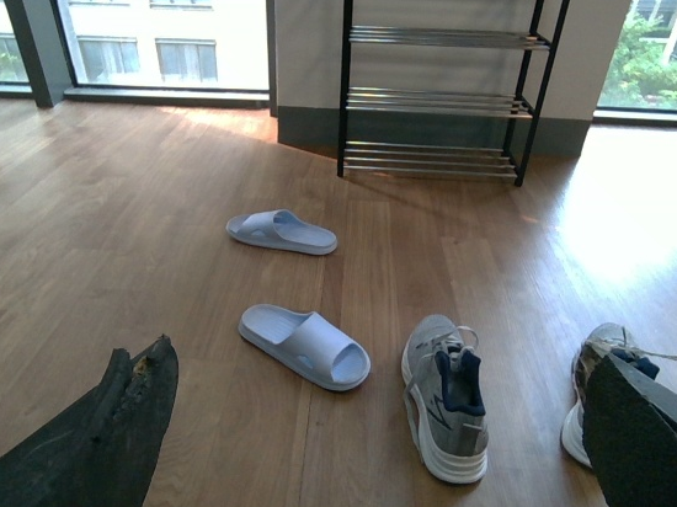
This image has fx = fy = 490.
> Check: the point at [400, 212] nearer than 50 centimeters to camera?
No
> Which has the lower depth value, the point at [547, 416] or the point at [85, 191]? Answer in a sentence.
It looks like the point at [547, 416] is nearer.
> Find the depth of the point at [211, 213]. A rough figure will do. Answer in a sentence.
The depth is 116 centimeters.
> Is the point at [31, 12] nearer than 70 centimeters to the camera or not?
No
> Quick one: how much further out is the point at [54, 336] than the point at [668, 465]? A rough figure will do. Tell me briefly.
by 72 centimeters
> What is the Euclidean distance between the point at [211, 213] and the point at [547, 416]? A rough figure will do. Tell me briefly.
About 82 centimeters, straight-line.
